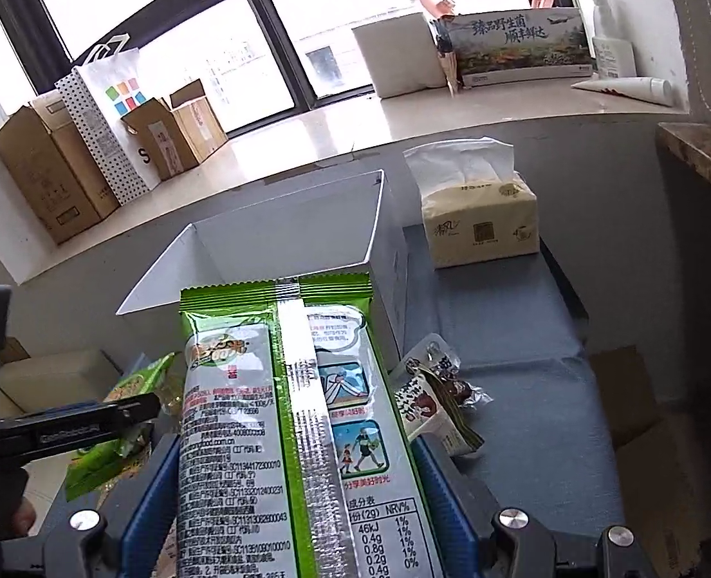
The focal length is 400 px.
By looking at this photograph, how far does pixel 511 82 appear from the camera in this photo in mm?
691

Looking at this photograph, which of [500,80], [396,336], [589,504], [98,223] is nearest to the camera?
[589,504]

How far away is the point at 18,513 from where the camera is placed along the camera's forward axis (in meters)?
0.123

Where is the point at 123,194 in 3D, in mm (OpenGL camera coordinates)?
(-585, 264, -877)

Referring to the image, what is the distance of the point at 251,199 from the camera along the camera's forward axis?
1.936ft

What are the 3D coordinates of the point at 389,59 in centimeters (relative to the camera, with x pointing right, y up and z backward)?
(9.1, 50.0, -75.9)

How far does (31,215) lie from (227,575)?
1184 millimetres

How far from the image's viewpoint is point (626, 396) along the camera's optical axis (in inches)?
23.83

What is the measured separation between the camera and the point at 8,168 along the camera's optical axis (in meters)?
0.740

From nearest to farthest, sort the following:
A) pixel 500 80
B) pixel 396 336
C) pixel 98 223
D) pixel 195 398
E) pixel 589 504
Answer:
pixel 195 398
pixel 589 504
pixel 396 336
pixel 500 80
pixel 98 223

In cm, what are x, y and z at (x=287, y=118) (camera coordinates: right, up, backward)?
(-17.2, 47.4, -101.3)

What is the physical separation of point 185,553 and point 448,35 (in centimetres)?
84.9

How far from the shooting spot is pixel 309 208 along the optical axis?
0.498 m

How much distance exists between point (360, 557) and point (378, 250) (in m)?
0.279

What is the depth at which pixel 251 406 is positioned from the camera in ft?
0.344

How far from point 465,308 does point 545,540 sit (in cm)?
35.1

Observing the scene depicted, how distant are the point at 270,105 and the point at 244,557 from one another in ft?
3.804

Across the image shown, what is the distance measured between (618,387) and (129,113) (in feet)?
4.022

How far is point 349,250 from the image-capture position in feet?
1.722

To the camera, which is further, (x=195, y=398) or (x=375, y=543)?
(x=195, y=398)

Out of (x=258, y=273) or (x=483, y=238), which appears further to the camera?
(x=258, y=273)

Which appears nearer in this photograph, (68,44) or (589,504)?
(589,504)

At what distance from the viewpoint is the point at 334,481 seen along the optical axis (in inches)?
3.49
